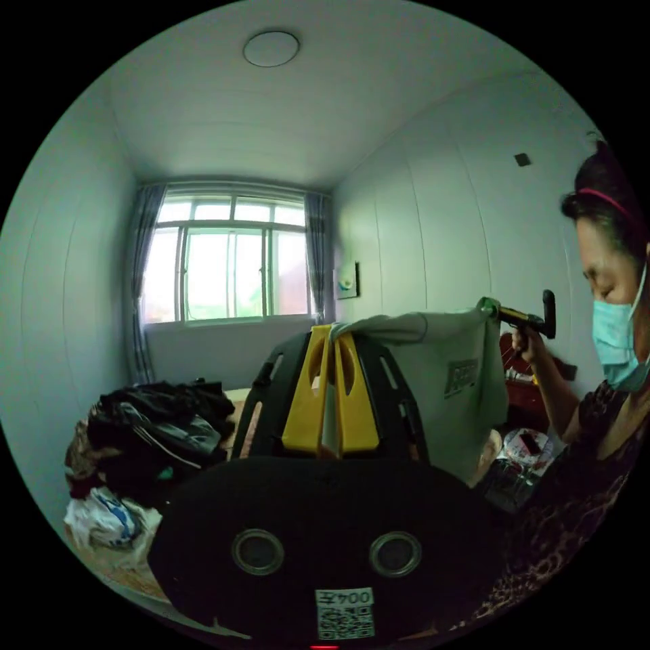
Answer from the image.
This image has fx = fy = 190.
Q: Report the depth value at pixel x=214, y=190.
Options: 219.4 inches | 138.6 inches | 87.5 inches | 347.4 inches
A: 87.5 inches
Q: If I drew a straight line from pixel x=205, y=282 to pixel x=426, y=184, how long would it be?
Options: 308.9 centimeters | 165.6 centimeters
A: 308.9 centimeters
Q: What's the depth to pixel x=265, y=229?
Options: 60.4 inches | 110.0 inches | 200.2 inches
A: 110.0 inches
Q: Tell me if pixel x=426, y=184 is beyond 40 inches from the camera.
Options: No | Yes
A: Yes
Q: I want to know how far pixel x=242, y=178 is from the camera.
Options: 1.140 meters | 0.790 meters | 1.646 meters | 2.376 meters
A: 2.376 meters
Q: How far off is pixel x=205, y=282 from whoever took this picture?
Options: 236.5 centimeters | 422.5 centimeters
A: 236.5 centimeters
